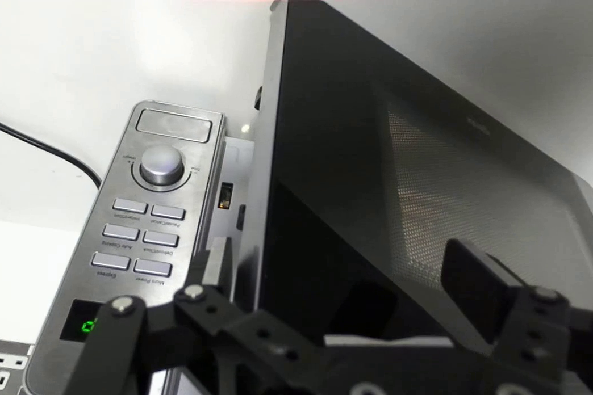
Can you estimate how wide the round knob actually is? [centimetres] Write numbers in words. three centimetres
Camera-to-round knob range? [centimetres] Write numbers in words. twenty-nine centimetres
